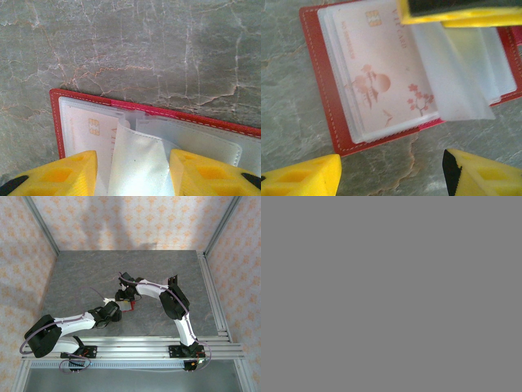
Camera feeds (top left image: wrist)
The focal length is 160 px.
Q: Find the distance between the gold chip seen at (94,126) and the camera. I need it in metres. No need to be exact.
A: 0.12 metres
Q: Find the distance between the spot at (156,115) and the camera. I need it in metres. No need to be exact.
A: 0.09 metres
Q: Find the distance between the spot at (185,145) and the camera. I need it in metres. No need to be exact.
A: 0.09 metres
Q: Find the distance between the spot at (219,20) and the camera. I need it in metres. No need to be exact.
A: 0.07 metres
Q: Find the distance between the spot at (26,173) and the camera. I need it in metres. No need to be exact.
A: 0.07 metres
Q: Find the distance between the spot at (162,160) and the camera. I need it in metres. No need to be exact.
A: 0.09 metres
